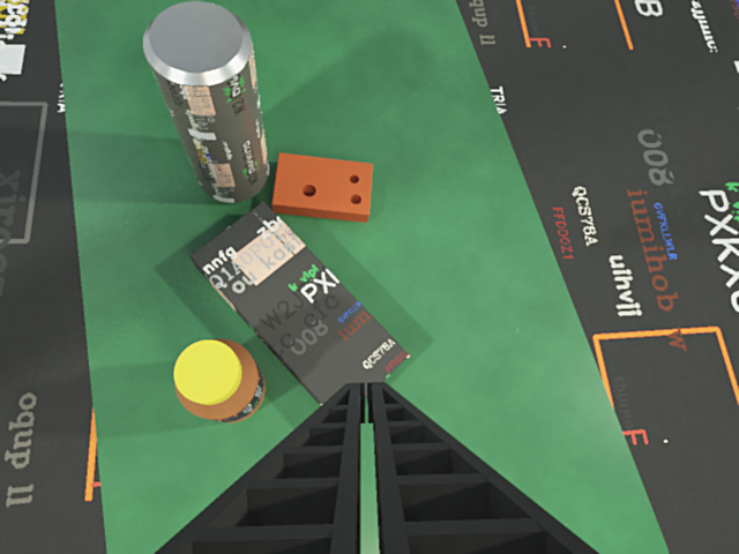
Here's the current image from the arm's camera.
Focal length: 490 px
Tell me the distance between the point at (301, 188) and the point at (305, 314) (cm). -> 9.7 cm
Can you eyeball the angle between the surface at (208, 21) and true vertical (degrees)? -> 90°
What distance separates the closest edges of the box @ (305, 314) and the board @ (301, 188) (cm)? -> 0.5 cm
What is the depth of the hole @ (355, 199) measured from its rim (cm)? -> 0.8 cm
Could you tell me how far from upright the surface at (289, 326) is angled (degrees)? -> 90°
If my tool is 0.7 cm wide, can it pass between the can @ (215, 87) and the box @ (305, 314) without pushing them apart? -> yes
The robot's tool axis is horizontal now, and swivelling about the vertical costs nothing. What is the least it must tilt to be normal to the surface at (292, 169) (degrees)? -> 90°
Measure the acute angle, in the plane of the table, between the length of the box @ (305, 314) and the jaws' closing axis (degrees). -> 48°
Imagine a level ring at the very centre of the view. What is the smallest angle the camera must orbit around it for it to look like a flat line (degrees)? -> 70°
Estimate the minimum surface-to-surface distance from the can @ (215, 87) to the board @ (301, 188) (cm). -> 0.7 cm
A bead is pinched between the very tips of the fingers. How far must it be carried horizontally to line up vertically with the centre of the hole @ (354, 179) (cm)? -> 17.1 cm
